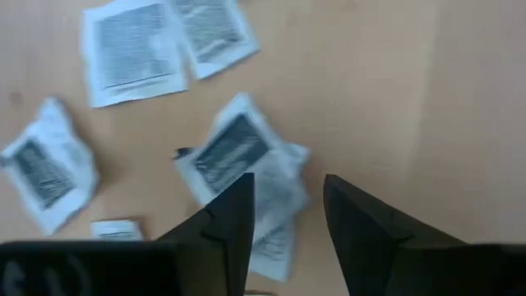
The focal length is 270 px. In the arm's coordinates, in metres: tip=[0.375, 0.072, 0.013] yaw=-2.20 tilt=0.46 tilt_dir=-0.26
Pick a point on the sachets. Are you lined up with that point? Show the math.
Sachets: pixel (238, 160)
Going straight down, the gripper lands at: (291, 192)
Offset right in the image ≈ -0.024 m
Offset up in the image ≈ 0.014 m
Image right, in the arm's axes = (cos(yaw), sin(yaw)) = (cos(-2.20), sin(-2.20)) = (-0.589, -0.808)
Image up, in the arm's axes = (-sin(yaw), cos(yaw)) = (0.808, -0.589)
Move = offset right × image right + offset up × image up = -0.024 × (-0.589, -0.808) + 0.014 × (0.808, -0.589) = (0.025, 0.011) m
New position = tip + move = (0.375, 0.072) + (0.025, 0.011) = (0.400, 0.083) m
Length of the move = √(0.025² + 0.011²) = 0.027 m
Lined up (within 0.02 m)? 0.027 ≥ 0.02, so no
